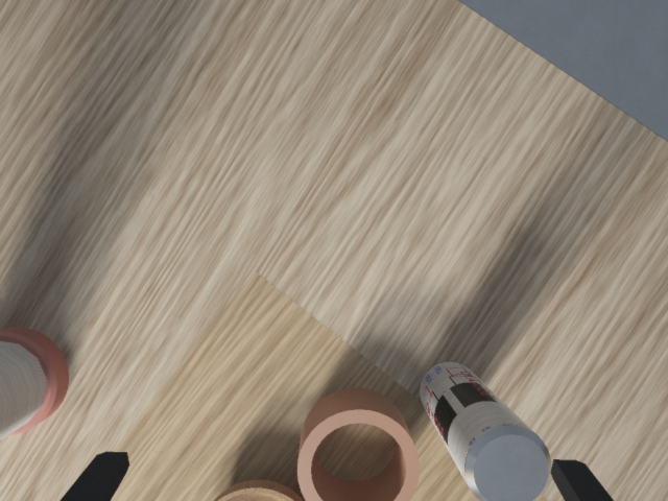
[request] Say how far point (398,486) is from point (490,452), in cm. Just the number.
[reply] 12.7
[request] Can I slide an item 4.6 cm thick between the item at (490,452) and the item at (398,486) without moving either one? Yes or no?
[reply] no
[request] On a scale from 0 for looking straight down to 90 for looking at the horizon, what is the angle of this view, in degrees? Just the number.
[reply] 3
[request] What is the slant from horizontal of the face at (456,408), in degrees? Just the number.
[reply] 90
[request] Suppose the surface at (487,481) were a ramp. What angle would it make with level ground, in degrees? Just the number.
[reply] 0
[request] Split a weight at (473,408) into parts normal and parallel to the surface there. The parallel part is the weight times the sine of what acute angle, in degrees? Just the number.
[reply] 90
